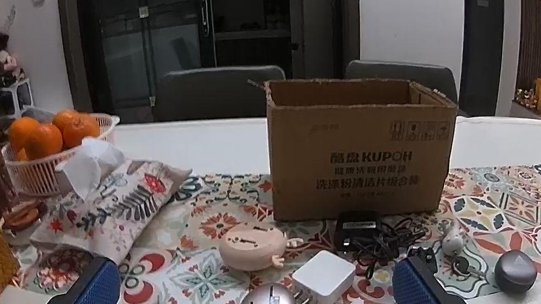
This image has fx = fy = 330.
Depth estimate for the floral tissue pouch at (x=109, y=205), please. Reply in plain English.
Somewhere near 36.3 cm.
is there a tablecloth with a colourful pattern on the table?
yes, there is
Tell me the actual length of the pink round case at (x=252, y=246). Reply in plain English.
It measures roughly 6.9 cm.
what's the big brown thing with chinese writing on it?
an open cardboard box
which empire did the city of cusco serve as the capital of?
cusco was the capital of the inca empire.
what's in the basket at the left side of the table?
it's holding some orange fruit that look like oranges or mandarins.
